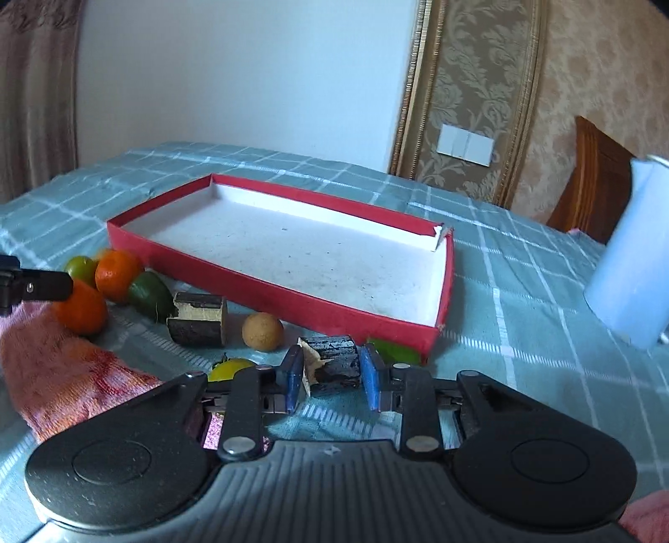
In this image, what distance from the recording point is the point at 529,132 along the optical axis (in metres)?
0.795

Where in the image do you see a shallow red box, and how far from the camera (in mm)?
[234,274], 210 mm

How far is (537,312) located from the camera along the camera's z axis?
28.4 cm

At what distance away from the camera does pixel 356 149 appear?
2.999 ft

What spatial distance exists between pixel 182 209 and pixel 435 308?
315mm

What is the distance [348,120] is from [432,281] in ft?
2.462

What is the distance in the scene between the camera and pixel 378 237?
361mm

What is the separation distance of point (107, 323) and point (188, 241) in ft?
0.436

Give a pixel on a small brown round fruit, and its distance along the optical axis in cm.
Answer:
(262, 331), 18.9 cm

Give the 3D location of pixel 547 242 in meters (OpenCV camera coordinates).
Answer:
(0.413, -0.068, 0.493)

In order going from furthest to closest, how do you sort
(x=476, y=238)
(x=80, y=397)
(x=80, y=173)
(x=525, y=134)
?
(x=525, y=134) → (x=80, y=173) → (x=476, y=238) → (x=80, y=397)

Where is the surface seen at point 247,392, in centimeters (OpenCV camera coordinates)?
(-2.2, 3.0, 7.7)

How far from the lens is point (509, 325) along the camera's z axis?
260mm

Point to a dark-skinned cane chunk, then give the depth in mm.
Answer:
[335, 361], 136 mm

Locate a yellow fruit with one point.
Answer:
(230,370)

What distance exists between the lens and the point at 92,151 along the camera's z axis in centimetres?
89.9

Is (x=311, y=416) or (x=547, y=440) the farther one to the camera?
(x=311, y=416)

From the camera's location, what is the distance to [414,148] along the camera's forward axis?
81.6cm

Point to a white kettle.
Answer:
[627,267]

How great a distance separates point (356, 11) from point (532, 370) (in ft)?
3.237

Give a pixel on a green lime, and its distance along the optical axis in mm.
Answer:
(393, 353), 193 mm

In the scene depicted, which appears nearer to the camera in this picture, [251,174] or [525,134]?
[251,174]

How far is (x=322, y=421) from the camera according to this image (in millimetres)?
162
